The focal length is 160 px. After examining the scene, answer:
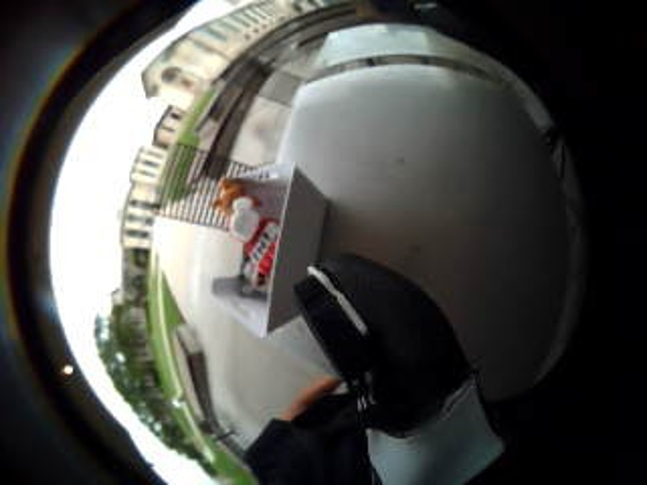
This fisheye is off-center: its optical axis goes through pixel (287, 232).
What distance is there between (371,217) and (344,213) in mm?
69

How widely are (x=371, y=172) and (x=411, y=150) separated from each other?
13.4 cm

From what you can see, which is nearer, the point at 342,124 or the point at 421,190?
the point at 421,190

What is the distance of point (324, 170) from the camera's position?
0.457 meters

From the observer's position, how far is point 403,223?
30.4cm

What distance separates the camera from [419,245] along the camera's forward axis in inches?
10.69

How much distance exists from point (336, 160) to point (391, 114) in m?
0.252

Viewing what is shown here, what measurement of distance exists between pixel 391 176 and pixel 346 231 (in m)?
0.184

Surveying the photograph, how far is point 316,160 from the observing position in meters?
0.485

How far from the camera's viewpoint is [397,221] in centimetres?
31.3

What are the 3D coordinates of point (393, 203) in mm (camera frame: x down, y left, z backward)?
(-69, -251, -324)

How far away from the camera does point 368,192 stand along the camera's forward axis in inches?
14.35

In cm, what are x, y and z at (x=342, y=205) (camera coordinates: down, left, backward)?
(-7.2, -14.7, -40.1)

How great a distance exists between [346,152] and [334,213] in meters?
0.198

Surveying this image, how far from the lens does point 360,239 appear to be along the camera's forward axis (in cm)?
35.5

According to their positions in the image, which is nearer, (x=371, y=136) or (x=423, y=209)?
(x=423, y=209)

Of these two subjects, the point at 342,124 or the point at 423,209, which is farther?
the point at 342,124

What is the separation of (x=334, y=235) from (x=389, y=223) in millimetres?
138

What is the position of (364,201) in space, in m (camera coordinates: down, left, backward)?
(-0.079, -0.196, -0.367)

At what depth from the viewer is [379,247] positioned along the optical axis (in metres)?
0.326

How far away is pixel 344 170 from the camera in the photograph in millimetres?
418
